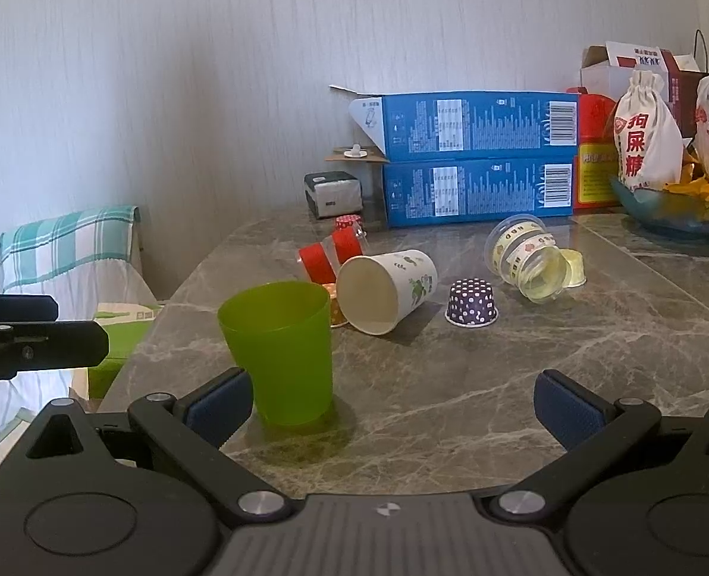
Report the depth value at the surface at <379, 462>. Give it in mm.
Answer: 259 millimeters.
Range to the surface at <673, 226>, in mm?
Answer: 497 millimeters.
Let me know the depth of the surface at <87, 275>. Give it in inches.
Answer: 34 inches.
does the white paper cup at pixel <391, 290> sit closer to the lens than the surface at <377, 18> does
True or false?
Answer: True.
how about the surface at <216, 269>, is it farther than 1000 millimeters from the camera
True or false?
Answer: False.
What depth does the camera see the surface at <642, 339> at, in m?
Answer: 0.33 meters.
